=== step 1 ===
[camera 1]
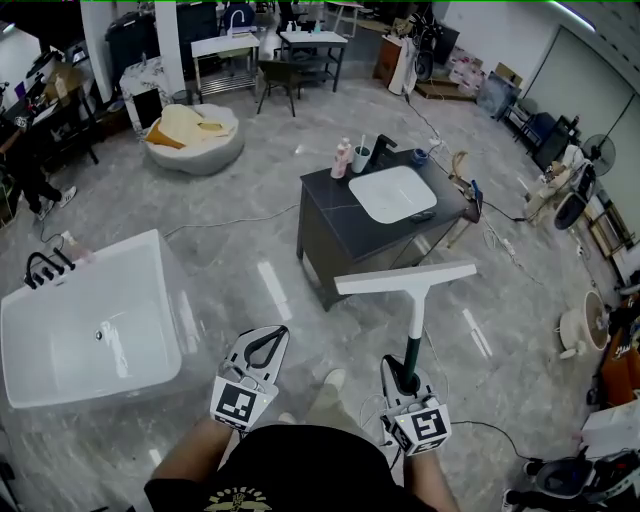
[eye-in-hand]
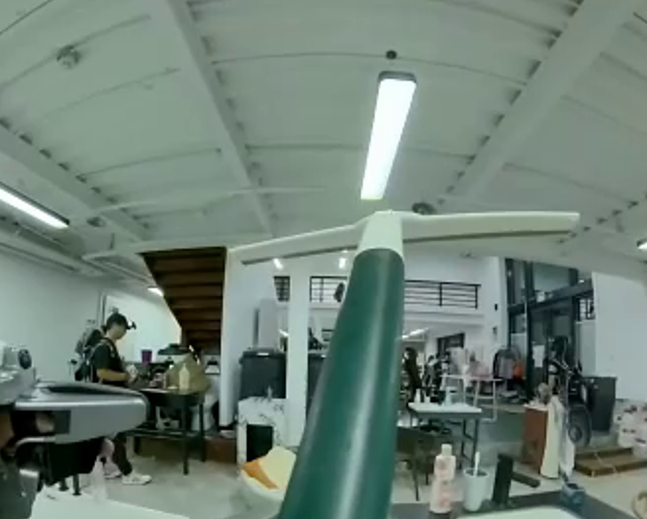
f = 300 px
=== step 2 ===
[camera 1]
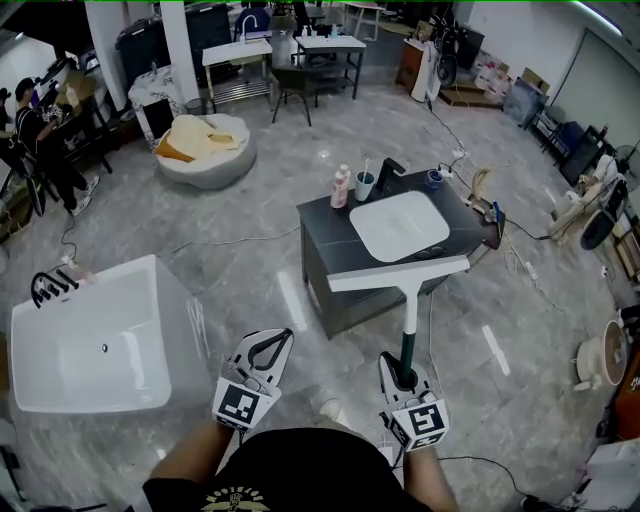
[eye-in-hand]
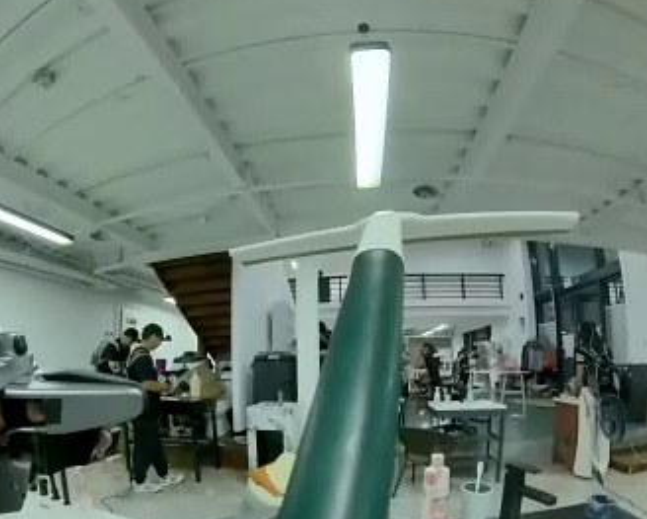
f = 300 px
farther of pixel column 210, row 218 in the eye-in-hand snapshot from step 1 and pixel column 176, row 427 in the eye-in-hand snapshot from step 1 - Pixel column 210, row 218 in the eye-in-hand snapshot from step 1.
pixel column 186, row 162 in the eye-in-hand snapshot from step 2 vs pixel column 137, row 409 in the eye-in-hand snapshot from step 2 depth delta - 7.6 feet.
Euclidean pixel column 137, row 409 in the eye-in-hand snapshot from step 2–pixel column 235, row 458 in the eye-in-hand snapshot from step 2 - 11.0 feet.
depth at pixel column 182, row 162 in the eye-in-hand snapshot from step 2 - 8.2 feet.
